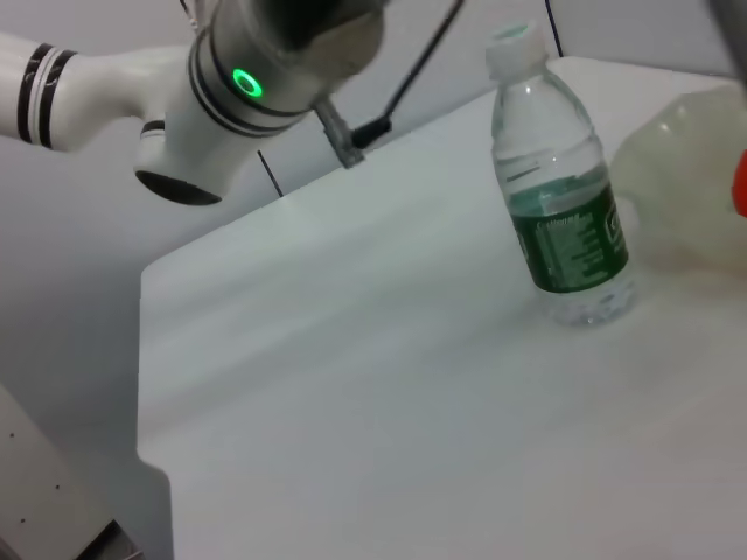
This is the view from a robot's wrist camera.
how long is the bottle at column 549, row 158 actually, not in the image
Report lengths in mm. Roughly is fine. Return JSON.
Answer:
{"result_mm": 179}
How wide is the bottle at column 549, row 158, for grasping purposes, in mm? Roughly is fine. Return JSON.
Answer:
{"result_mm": 57}
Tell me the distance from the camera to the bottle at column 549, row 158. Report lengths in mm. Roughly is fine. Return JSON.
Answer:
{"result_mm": 386}
